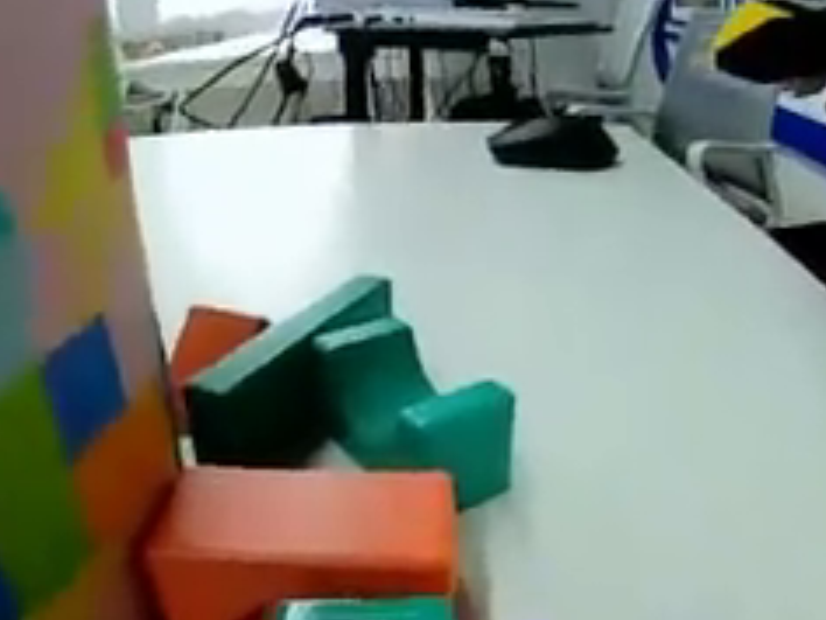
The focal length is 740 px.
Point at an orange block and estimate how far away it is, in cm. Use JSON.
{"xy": [246, 541], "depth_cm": 13.7}
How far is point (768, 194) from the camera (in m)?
1.558
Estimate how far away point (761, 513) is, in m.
0.173
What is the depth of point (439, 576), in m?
0.130
